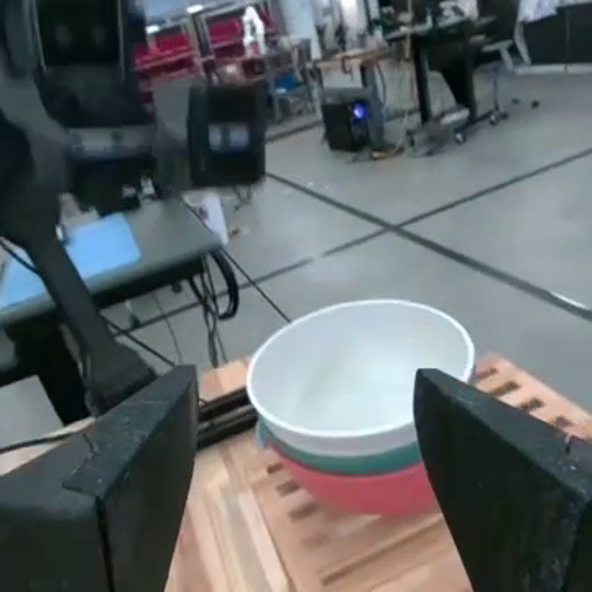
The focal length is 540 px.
**Question:** How far across, left or right, is the white bowl at (360, 370) from the jaws?
**Answer:** 6.7 cm right

**Question:** Sideways and up-down adjustment to point the claw at the red bowl at (372, 482)?
**Answer:** 5.6 cm right and 16.1 cm down

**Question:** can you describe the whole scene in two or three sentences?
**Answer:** two black gripper fingers frame a stack of bowls, white on top with green and red ones below, on a wooden surface with slots. a black robot arm is on the left near a dark table with a light blue sheet on it. behind that is a grey floor with dark lines, plus desks, cables and other equipment.

**Question:** Robot, how far forward along the tool axis is the white bowl at (360, 370) from your fingertips?
**Answer:** 28.1 cm

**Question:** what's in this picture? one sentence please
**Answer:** a stack of colored bowls sits on a slatted wooden surface between two dark gripper fingers, with a black robot arm and a workspace behind.

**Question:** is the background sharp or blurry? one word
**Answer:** blurry

